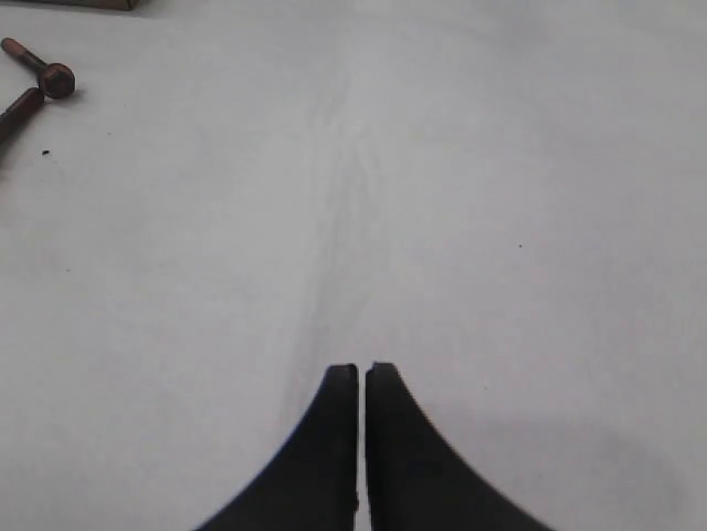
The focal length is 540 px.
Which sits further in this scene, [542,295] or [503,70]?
[503,70]

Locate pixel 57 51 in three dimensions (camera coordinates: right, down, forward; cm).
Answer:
(-19.4, -12.1, 34.7)

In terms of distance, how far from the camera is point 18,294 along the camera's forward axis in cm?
23.1

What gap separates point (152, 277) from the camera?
0.242 m

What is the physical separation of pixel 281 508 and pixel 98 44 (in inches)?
14.44

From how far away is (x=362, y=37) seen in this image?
1.283 feet

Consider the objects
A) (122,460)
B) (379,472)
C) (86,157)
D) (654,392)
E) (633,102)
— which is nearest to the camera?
(379,472)

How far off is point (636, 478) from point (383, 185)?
0.174 meters

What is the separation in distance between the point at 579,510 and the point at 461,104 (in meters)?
0.239

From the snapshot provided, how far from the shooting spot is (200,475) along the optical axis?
19.0 centimetres

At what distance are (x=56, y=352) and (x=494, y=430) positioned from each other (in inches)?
6.85

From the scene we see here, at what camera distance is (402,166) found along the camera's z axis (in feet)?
0.999

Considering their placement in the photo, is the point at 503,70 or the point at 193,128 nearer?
the point at 193,128

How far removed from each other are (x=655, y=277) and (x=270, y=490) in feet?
0.817

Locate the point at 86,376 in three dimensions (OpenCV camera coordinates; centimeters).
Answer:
(-10.7, 5.2, 21.0)

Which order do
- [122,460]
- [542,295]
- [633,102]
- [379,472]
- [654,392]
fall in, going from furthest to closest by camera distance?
[633,102] > [542,295] > [654,392] > [122,460] > [379,472]

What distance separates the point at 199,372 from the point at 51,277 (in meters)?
0.083

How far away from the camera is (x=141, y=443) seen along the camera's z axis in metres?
0.196

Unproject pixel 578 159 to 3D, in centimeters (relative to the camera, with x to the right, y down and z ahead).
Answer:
(12.7, -4.8, 32.1)

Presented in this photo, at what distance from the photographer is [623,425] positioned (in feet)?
0.708

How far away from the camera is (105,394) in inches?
8.12

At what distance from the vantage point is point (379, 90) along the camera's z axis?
1.149 ft
